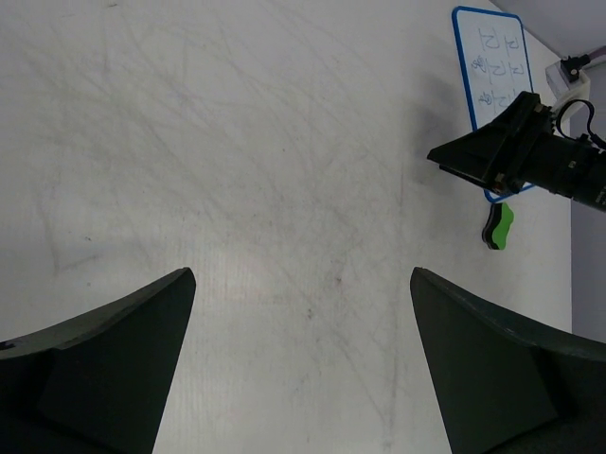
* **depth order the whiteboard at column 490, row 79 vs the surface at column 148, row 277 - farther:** The whiteboard at column 490, row 79.
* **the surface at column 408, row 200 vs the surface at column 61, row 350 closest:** The surface at column 61, row 350.
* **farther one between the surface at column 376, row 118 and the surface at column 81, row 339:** The surface at column 376, row 118.
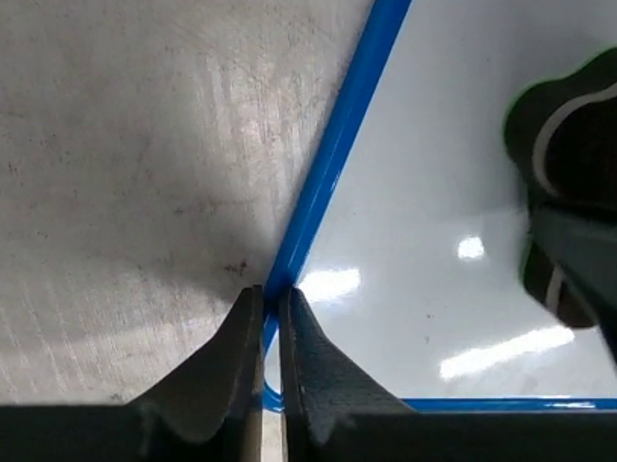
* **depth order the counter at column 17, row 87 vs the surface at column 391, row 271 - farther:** The surface at column 391, row 271.
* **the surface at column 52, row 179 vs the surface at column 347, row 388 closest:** The surface at column 347, row 388.
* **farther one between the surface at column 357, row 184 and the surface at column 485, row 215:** The surface at column 485, row 215.
